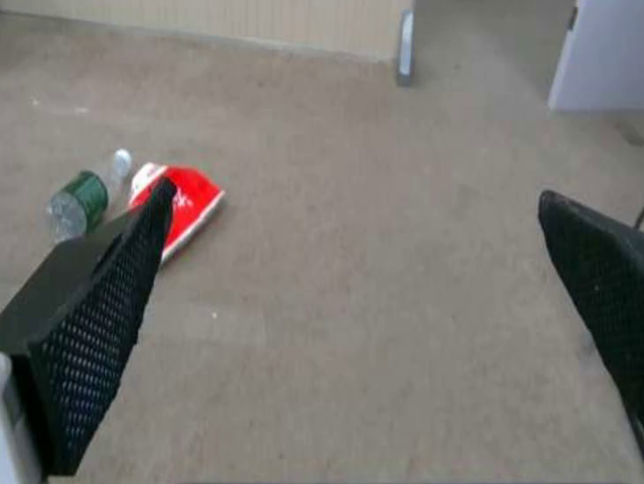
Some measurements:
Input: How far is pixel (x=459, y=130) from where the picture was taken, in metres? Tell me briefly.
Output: Roughly 0.987 m.
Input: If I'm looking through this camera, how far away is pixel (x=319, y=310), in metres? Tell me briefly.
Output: About 0.600 m.
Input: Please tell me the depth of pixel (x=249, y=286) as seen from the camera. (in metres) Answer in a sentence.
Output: Its depth is about 0.619 m.
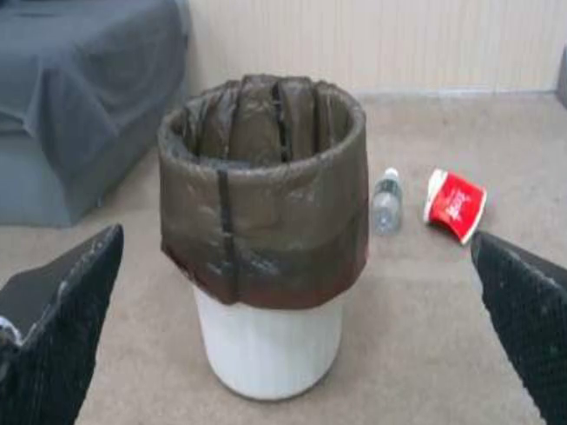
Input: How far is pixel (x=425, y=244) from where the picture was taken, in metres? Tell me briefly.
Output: Roughly 0.785 m.
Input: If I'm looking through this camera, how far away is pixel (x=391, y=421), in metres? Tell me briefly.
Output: About 0.506 m.
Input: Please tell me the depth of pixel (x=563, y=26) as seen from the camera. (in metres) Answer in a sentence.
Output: Its depth is about 1.358 m.
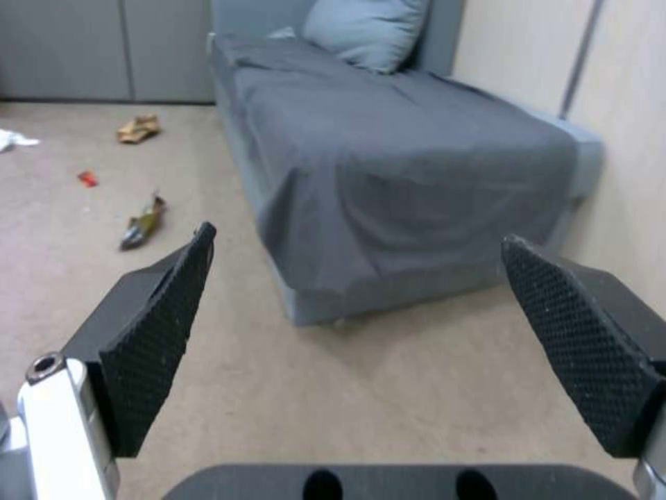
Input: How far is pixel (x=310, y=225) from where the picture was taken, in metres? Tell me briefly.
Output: Roughly 0.543 m.
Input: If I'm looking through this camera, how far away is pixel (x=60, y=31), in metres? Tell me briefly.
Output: About 1.442 m.
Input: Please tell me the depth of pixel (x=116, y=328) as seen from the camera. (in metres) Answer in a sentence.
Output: Its depth is about 0.080 m.
